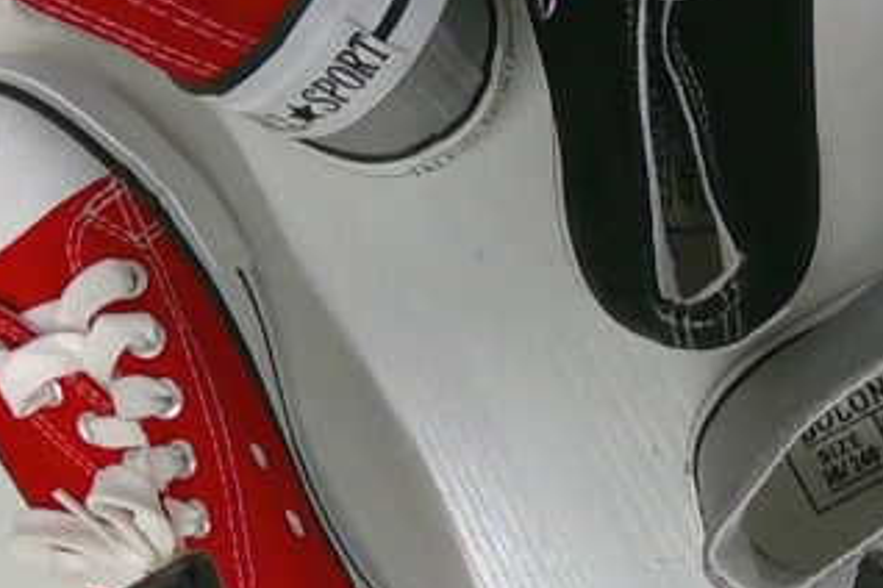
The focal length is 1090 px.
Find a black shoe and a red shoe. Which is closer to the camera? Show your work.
Black shoe: pixel (676, 62), depth ≈ 23.2 cm
Red shoe: pixel (84, 270), depth ≈ 27.3 cm
Comparison: 23.2 < 27.3
Closer: black shoe
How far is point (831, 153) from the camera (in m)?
0.282
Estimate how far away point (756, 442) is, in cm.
23.8
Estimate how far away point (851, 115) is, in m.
0.280
